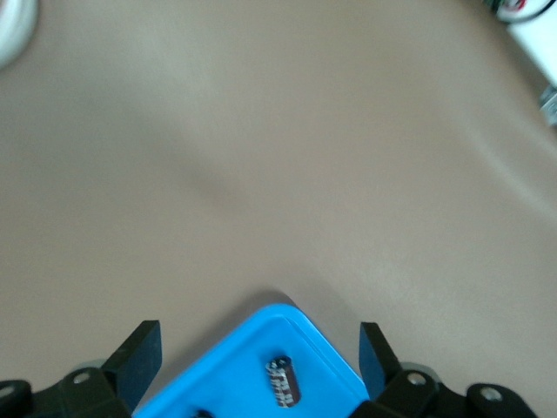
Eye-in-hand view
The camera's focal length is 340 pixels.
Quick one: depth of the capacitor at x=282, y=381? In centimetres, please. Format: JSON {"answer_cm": 37.1}
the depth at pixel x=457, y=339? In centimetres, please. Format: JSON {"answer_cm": 40.2}
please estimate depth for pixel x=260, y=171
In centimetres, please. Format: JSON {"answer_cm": 37.7}
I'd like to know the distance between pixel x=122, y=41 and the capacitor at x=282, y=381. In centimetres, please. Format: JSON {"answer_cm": 40.9}
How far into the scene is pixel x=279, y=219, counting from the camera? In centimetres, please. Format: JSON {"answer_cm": 38.1}
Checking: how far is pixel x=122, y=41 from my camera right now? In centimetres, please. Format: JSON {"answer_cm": 35.9}
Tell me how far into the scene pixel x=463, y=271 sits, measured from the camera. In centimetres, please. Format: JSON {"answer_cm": 39.6}
